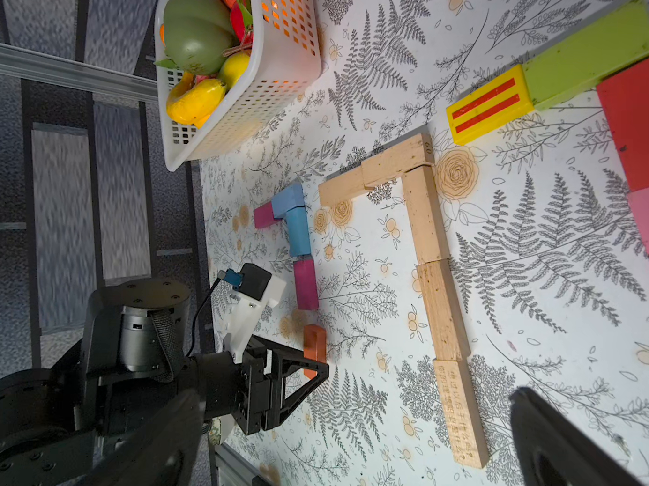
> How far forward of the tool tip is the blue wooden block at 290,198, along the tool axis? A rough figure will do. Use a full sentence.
The gripper's remaining advance to be level with the blue wooden block at 290,198 is 33 cm.
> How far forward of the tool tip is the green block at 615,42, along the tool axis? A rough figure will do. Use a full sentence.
The gripper's remaining advance to be level with the green block at 615,42 is 14 cm.
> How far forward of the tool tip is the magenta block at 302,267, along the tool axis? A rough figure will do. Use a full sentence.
The gripper's remaining advance to be level with the magenta block at 302,267 is 28 cm.
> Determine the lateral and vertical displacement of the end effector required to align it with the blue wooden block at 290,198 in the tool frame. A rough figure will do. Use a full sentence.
The alignment correction needed for the blue wooden block at 290,198 in the end effector's frame is 9 cm to the left and 7 cm down.
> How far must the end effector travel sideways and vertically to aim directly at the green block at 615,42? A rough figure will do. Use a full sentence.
Before approaching the green block at 615,42, the arm must first move 14 cm to the right and 10 cm up.
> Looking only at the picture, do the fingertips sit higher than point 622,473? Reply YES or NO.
YES.
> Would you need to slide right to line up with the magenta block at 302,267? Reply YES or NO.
NO
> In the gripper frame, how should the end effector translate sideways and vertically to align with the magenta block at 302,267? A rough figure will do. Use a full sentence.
The sideways and vertical offset from the gripper's axis to the magenta block at 302,267 is 7 cm to the left and 14 cm down.
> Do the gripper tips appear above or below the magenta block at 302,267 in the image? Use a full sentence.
The gripper tips appear below the magenta block at 302,267 in the image.
